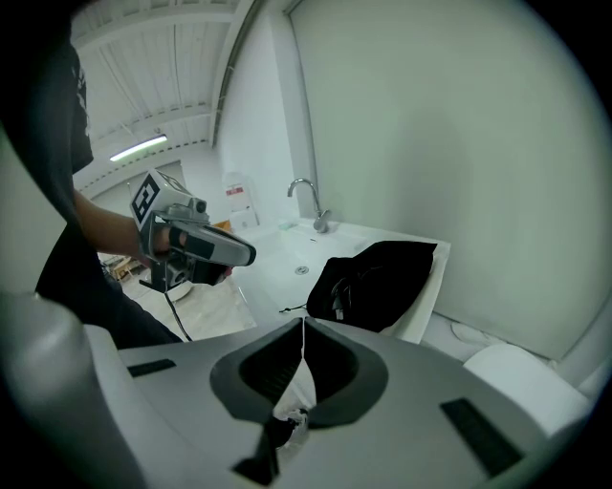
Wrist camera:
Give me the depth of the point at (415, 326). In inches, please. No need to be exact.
7 inches.
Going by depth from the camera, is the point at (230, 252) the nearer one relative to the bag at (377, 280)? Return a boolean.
True
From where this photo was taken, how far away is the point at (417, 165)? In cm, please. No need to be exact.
40 centimeters.
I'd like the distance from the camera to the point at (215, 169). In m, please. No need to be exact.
3.09 meters.
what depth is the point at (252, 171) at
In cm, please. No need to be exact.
128 centimeters.
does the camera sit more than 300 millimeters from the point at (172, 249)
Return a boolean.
False
